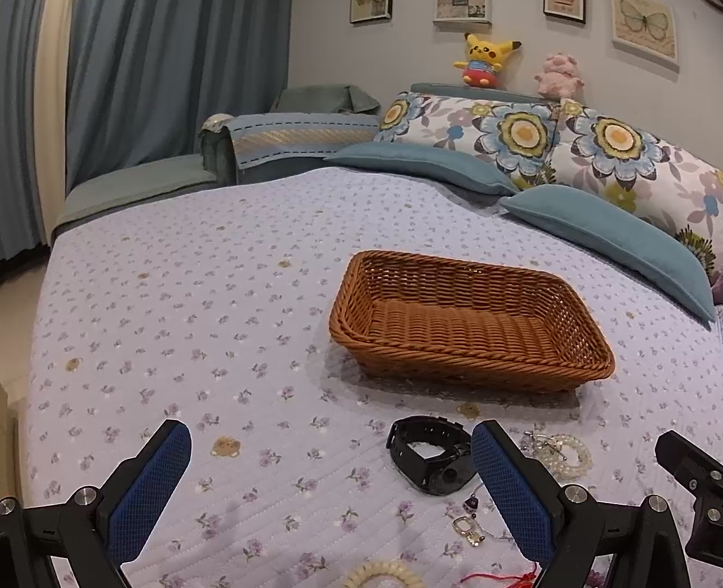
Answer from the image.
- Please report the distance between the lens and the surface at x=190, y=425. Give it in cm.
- approx. 23 centimetres
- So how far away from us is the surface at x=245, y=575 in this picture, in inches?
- approx. 5 inches
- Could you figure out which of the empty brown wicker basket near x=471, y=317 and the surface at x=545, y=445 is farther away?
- the empty brown wicker basket near x=471, y=317
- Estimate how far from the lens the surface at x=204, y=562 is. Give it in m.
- approx. 0.14 metres
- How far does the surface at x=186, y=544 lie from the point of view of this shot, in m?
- approx. 0.15 metres
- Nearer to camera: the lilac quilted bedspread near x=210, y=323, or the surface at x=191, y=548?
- the surface at x=191, y=548
